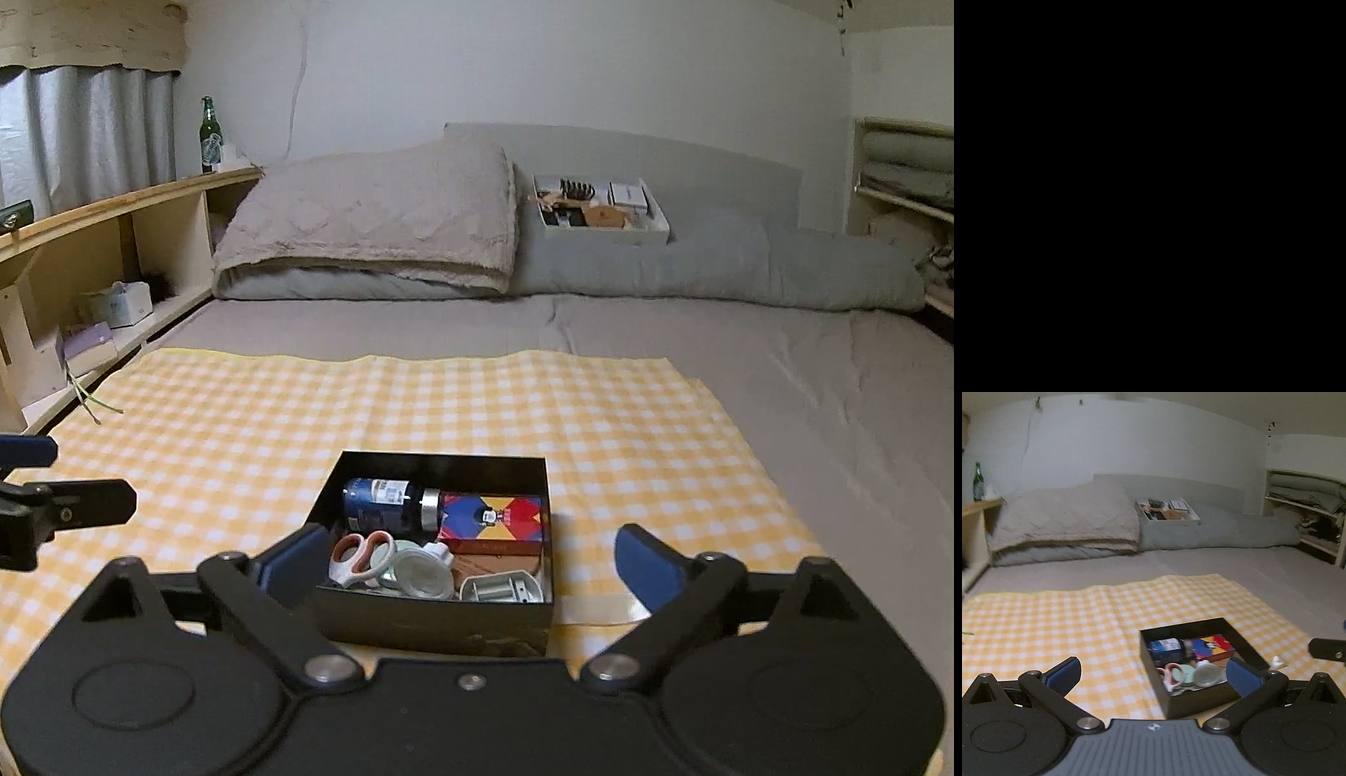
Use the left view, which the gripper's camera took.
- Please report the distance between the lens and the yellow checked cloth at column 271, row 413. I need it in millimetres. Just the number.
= 612
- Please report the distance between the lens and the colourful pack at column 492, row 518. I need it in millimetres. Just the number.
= 392
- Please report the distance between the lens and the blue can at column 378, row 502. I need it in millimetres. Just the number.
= 393
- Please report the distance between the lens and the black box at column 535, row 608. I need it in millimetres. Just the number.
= 270
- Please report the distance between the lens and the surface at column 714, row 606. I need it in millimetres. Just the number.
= 70
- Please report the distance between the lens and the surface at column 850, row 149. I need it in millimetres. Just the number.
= 1093
